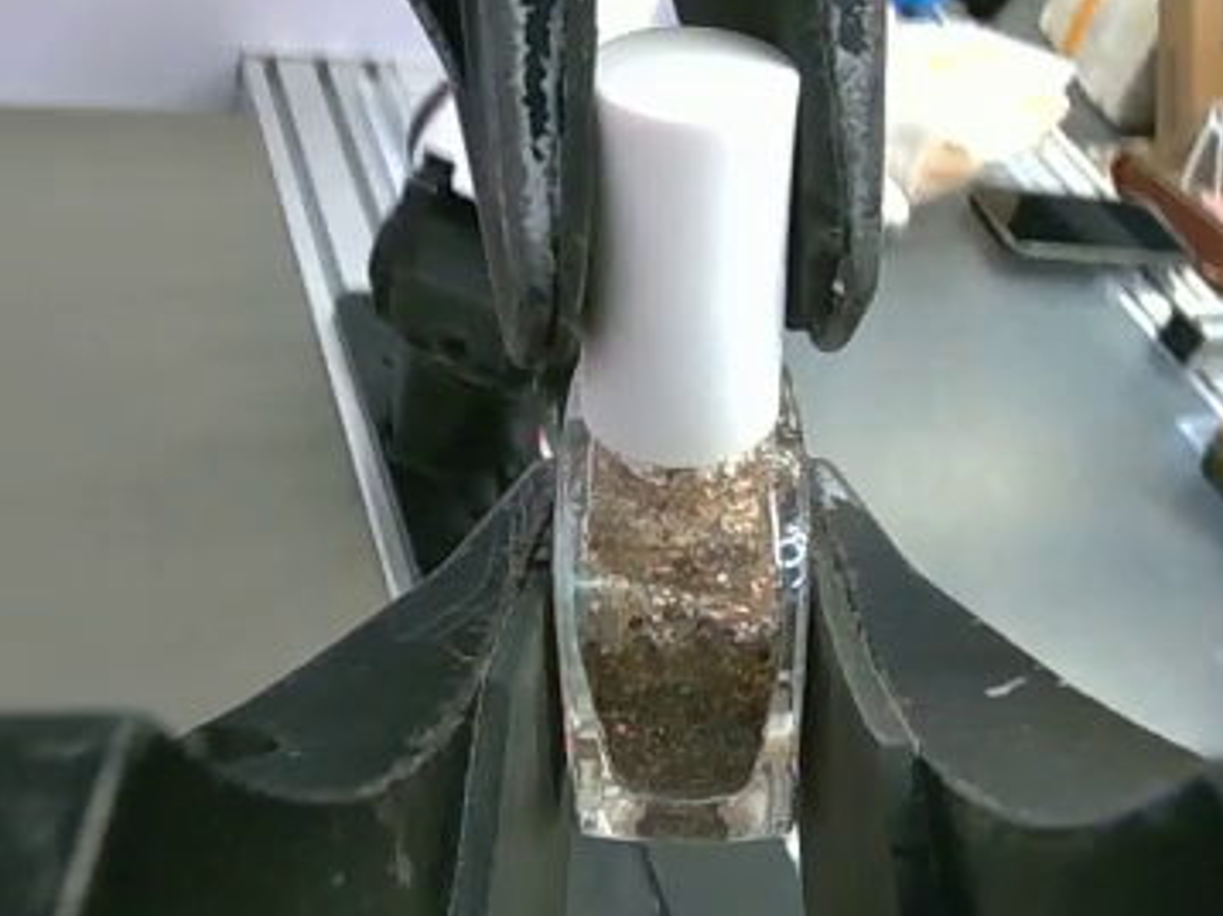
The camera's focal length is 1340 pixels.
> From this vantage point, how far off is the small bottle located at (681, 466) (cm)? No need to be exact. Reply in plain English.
The image puts the small bottle located at (681, 466) at a depth of 10 centimeters.
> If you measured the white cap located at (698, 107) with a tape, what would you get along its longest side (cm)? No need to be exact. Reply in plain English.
The actual length of the white cap located at (698, 107) is close to 3 centimeters.
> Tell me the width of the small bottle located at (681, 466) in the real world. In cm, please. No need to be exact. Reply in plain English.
The small bottle located at (681, 466) has a width of 2 centimeters.
